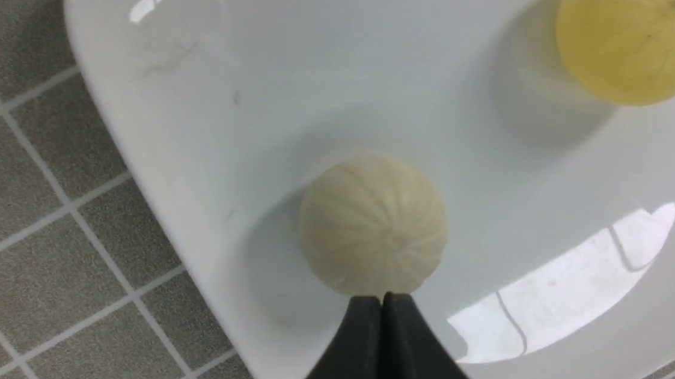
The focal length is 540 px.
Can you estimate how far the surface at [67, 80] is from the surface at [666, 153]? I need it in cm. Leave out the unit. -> 23.3
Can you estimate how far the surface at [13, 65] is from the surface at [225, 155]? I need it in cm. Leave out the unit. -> 7.4
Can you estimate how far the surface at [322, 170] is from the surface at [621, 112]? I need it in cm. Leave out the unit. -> 12.4
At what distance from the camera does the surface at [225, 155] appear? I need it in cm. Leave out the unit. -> 19.6
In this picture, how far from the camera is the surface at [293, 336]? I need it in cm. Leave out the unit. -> 21.0
